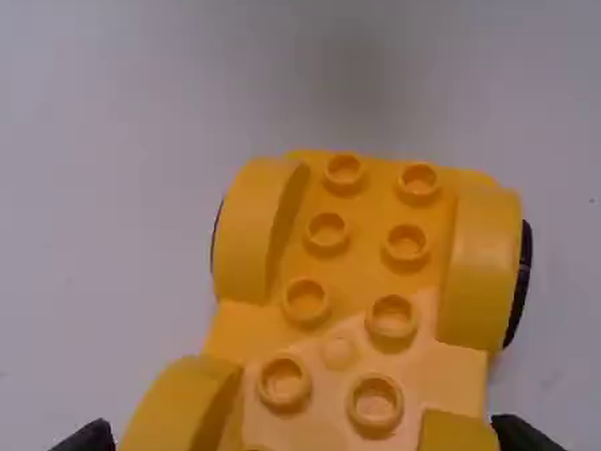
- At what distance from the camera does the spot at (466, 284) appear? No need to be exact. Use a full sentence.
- Measured from the camera, the spot at (466, 284) is 90 mm away.
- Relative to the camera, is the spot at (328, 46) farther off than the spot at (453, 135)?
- Yep
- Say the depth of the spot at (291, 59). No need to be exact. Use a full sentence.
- The spot at (291, 59) sits 177 mm from the camera.
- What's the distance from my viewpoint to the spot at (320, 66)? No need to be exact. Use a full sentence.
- As far as I can tell, the spot at (320, 66) is 174 mm from the camera.
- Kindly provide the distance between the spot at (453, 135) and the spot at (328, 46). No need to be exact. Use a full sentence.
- The real-world distance between the spot at (453, 135) and the spot at (328, 46) is approximately 57 mm.
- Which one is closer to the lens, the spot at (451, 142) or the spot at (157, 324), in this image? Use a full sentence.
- Between the spot at (451, 142) and the spot at (157, 324), the one closer to the camera is the spot at (157, 324).
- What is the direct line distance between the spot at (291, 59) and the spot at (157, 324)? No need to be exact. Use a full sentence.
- The actual distance between the spot at (291, 59) and the spot at (157, 324) is close to 100 mm.
